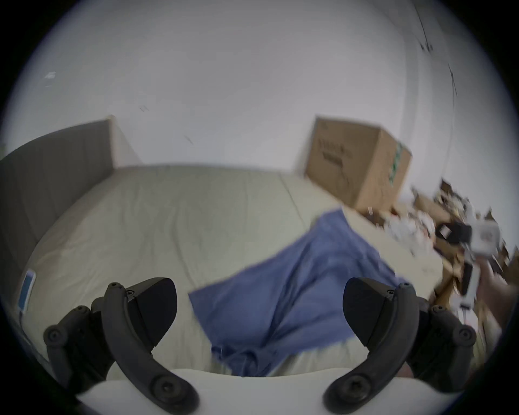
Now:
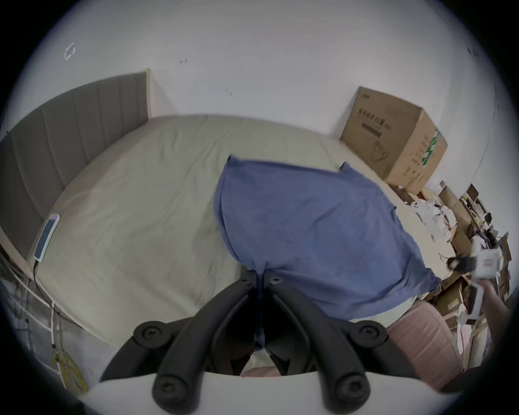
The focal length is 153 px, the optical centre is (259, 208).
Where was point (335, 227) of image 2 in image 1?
[300, 285]
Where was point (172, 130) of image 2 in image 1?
[134, 186]
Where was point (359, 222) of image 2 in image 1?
[328, 270]
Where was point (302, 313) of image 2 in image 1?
on the gripper
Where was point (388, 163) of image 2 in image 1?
[354, 189]
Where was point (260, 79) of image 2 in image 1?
[219, 124]
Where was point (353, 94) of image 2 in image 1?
[311, 123]
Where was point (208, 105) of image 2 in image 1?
[170, 155]
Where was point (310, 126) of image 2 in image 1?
[273, 165]
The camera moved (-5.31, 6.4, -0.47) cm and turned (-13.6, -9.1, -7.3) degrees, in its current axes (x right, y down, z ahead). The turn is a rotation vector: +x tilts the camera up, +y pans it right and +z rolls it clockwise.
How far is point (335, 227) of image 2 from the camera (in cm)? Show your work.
In image 1: (300, 285)
Lens distortion: too large to triangulate
Estimated depth ≈ 32.4 cm
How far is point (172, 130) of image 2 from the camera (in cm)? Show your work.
In image 1: (134, 186)
Lens distortion: too large to triangulate
Estimated depth ≈ 61.9 cm
